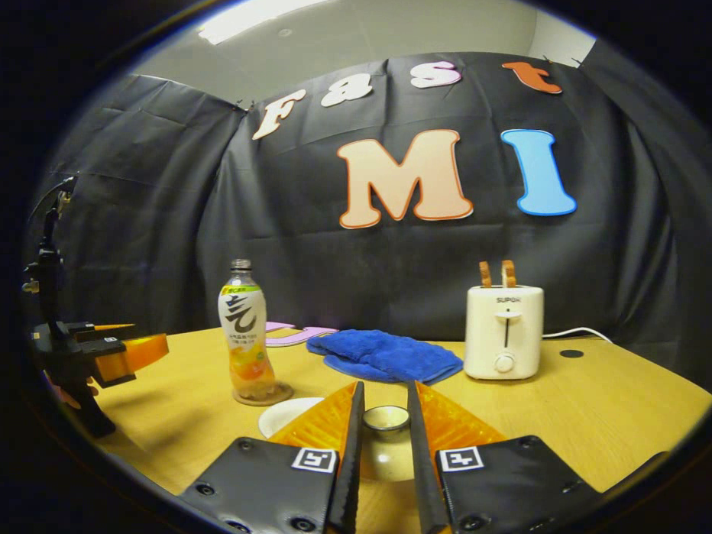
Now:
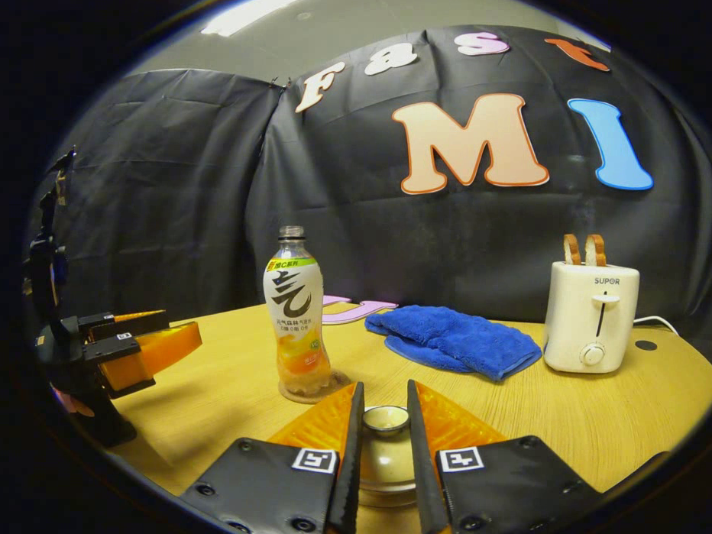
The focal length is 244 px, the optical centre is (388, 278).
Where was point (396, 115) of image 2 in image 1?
[340, 152]
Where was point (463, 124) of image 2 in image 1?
[399, 162]
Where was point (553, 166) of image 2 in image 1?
[478, 199]
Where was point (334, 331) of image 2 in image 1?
[279, 352]
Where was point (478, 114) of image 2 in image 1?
[414, 151]
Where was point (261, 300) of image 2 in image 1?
[213, 323]
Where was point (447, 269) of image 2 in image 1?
[380, 295]
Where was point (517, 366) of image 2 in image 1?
[438, 375]
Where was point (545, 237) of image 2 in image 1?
[467, 264]
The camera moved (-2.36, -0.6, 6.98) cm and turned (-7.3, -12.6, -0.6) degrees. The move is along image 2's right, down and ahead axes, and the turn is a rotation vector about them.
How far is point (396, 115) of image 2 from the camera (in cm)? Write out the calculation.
Same point in image 1: (340, 152)
Lens distortion: too large to triangulate
Depth by eye ≈ 57.6 cm
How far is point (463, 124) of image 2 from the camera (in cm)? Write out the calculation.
Same point in image 1: (399, 162)
Lens distortion: too large to triangulate
Depth by eye ≈ 49.6 cm
